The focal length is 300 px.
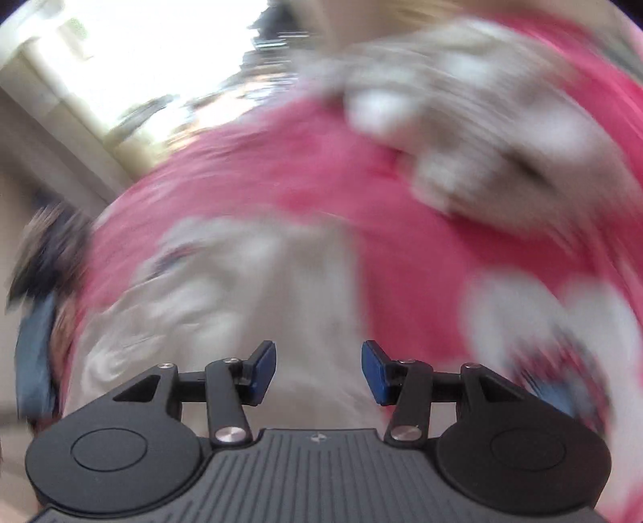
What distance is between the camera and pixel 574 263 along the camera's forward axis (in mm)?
212

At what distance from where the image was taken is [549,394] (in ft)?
0.570

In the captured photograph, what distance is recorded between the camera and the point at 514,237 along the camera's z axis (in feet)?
0.833

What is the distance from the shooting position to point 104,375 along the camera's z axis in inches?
14.14

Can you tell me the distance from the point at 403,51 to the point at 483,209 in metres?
0.355

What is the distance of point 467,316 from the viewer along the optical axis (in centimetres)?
24.0

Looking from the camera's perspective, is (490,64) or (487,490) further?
(490,64)

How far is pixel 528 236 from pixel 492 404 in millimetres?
262

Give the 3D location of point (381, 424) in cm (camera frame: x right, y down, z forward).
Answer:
(4.9, 11.9, 21.6)

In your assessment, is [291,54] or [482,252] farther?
[291,54]

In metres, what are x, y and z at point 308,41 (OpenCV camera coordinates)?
(-0.072, -1.504, 1.499)

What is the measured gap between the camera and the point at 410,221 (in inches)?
12.48

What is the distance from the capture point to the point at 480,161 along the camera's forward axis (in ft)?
0.838

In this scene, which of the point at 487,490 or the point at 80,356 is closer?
the point at 487,490

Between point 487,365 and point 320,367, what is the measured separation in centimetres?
14.6

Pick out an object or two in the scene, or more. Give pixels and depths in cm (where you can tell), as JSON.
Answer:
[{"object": "blanket", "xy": [402, 250], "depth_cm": 30.1}, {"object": "bright window", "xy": [133, 52]}, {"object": "white garment", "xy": [224, 297], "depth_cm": 34.4}]

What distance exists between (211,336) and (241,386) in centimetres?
25.2

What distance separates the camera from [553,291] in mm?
212
